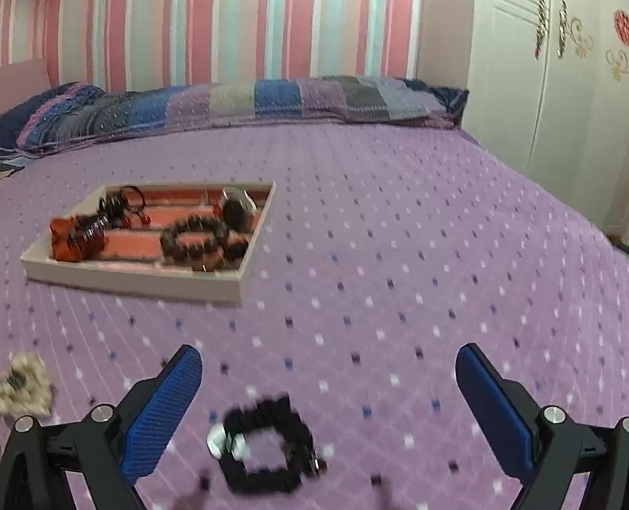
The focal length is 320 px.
Estimate the camera's range to point (x=369, y=216). Tell me briefly.
46.1 centimeters, roughly.
How far is the shallow white tray at (x=135, y=282) from me, looking through this camera? Tell me briefly.
That's 29.5 centimeters.
How far apart are point (x=456, y=37) and the white wardrobe at (x=558, y=49) in real space, point to point? Tell me briefly.
Around 49.8 centimeters.
